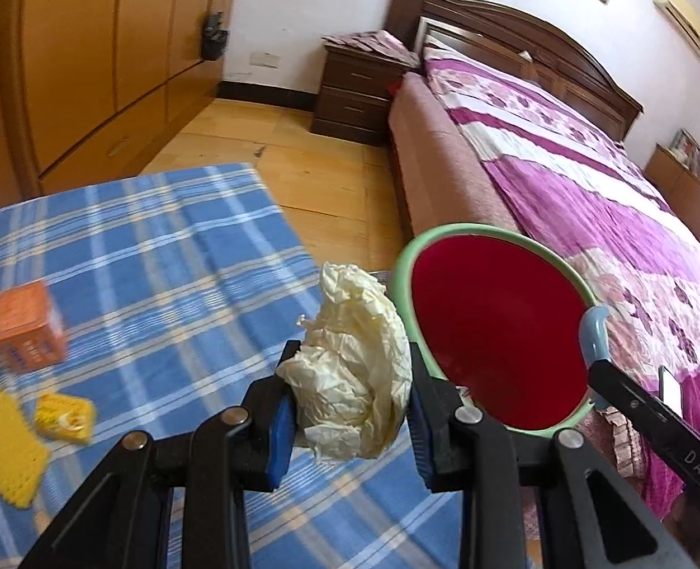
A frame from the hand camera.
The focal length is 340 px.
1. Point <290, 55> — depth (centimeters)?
approximately 170.9 cm
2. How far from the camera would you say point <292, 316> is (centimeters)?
approximately 26.8 cm
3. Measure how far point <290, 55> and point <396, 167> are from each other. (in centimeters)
approximately 105.0 cm
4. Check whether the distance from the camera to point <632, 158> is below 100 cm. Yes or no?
no
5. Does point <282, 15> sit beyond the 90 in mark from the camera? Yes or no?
no
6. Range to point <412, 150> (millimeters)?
approximately 1224 mm
